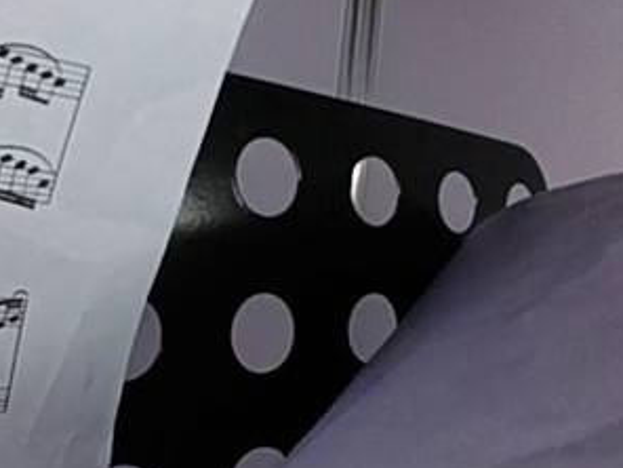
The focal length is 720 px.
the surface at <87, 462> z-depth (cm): 15.7
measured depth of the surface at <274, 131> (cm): 20.3
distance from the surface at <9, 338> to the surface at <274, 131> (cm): 9.9
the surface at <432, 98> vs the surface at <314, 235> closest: surface at <314, 235>
